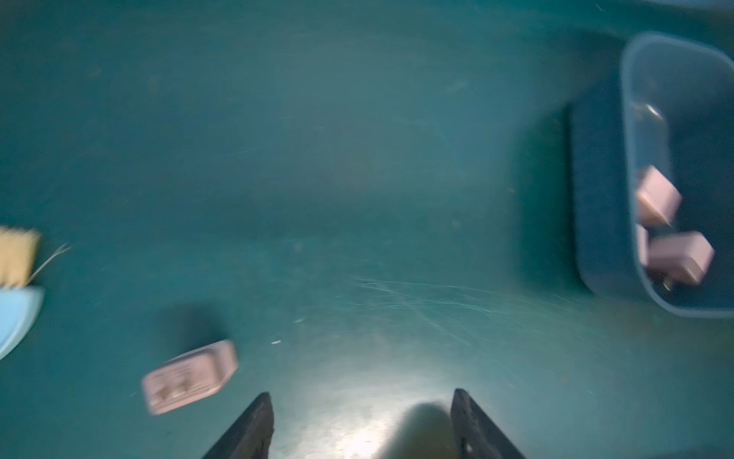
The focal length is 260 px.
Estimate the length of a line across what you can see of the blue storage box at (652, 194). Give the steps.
True size: about 22.7 cm
Edge pixels: (652, 33), (652, 299)
Size in the image = 299 - 33 = 266 px
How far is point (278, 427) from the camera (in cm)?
20.9
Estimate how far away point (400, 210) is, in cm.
24.2
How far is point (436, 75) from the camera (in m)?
0.26
